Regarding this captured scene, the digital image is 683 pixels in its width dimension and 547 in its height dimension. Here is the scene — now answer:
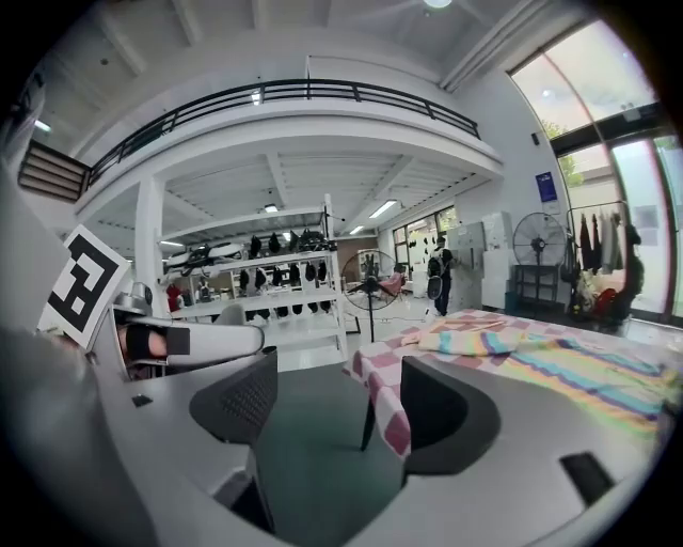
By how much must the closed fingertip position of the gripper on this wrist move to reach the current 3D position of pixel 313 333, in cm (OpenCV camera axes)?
(-22.6, 49.4, 143.7)

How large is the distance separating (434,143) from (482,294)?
2.621 m

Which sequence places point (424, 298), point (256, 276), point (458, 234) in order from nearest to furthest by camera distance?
1. point (256, 276)
2. point (458, 234)
3. point (424, 298)

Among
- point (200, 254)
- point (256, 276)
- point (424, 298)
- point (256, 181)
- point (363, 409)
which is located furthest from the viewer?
point (424, 298)

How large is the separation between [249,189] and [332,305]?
2472 mm

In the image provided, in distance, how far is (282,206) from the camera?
130.94 inches

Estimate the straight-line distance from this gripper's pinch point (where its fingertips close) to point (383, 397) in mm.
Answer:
294

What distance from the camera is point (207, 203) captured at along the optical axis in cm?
246.2

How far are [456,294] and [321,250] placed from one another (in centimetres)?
324.5

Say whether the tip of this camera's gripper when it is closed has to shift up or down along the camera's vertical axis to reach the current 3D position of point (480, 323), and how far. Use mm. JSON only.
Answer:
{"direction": "down", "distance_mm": 118}

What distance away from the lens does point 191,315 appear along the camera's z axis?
52.22 inches

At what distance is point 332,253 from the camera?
1.467 meters

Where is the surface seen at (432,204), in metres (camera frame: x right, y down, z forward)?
(2.601, -2.010, 3.751)

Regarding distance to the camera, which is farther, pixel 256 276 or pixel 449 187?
pixel 449 187

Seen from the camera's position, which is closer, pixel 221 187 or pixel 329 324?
pixel 329 324

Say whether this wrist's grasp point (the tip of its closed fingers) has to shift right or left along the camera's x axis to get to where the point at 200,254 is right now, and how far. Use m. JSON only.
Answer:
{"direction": "left", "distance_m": 1.388}

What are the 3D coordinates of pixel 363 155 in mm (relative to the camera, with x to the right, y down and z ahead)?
(395, -1825, 2022)

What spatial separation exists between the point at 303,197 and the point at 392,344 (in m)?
3.398

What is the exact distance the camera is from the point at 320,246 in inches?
57.72

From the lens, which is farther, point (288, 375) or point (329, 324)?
point (329, 324)

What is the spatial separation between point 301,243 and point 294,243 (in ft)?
1.609

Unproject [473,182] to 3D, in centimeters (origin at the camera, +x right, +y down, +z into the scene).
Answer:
(282.7, -200.1, 243.3)

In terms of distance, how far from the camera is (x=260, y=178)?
222.2 cm

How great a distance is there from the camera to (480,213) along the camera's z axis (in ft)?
8.312

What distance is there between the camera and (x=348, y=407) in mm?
975

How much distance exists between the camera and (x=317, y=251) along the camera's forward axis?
4.738 ft

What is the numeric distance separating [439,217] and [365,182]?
2.634 meters
